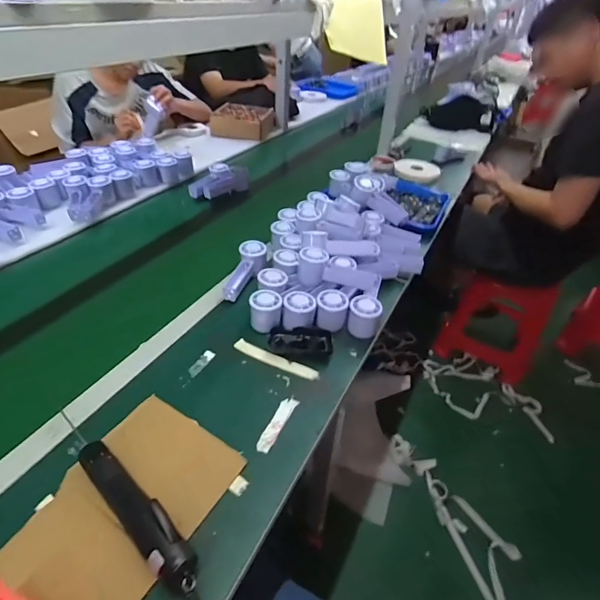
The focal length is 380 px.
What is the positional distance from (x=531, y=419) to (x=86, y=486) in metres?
1.54

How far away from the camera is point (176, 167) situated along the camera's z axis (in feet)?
3.66

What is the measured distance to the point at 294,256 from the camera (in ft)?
2.49

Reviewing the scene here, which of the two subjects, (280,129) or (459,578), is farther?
(280,129)

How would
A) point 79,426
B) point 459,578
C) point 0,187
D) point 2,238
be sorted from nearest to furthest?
1. point 79,426
2. point 2,238
3. point 0,187
4. point 459,578

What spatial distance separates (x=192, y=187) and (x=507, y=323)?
54.65 inches

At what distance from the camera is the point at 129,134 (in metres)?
1.33

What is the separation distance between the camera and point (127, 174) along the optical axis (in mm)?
1027

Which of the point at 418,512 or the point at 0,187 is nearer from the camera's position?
the point at 0,187

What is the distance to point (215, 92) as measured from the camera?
181.4cm

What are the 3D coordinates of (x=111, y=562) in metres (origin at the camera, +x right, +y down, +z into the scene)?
(-0.205, 0.285, 0.414)

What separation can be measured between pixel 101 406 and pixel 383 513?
94.1 centimetres

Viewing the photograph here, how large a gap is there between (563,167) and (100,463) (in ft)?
4.11

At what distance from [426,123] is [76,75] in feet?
4.45

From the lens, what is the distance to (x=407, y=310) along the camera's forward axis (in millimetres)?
1732

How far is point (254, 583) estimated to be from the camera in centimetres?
53.5

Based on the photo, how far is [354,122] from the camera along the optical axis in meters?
1.69

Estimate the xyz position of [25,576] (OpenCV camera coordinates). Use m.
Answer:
(-0.284, 0.286, 0.394)

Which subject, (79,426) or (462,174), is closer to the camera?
(79,426)

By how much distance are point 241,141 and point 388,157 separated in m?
0.54

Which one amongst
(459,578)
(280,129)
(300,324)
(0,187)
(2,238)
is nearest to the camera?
(300,324)

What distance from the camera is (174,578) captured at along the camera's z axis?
37.4cm

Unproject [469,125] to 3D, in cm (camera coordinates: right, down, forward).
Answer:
(74.3, -76.3, 166.6)
